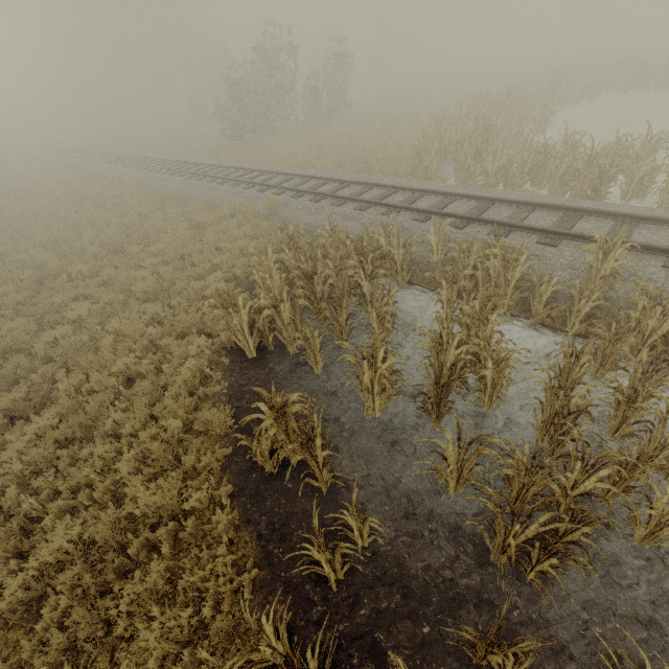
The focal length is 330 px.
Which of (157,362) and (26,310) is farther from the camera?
(26,310)

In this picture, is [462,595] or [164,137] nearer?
[462,595]

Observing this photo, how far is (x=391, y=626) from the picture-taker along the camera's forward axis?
12.9 ft

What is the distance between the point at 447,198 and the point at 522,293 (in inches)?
217

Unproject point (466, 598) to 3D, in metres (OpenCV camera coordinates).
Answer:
(1.60, 3.18, 4.04)

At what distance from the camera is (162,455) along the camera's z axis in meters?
5.34

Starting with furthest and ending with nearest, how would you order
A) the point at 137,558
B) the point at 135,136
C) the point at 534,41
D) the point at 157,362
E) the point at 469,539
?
the point at 534,41 > the point at 135,136 > the point at 157,362 > the point at 137,558 > the point at 469,539

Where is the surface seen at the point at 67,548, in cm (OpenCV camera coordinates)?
(-378, 302, 473)

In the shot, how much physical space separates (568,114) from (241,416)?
2699cm

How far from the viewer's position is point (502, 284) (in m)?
7.28

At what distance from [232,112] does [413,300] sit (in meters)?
26.1

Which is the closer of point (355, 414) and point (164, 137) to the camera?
point (355, 414)

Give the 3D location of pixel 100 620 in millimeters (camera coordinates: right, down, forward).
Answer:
(-2974, 3639, 4258)

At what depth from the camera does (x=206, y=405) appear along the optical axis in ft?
22.9

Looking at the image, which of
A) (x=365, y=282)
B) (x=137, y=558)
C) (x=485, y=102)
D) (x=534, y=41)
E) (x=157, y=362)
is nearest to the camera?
(x=137, y=558)

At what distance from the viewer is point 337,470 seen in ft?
18.0

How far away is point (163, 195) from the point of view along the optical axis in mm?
18688
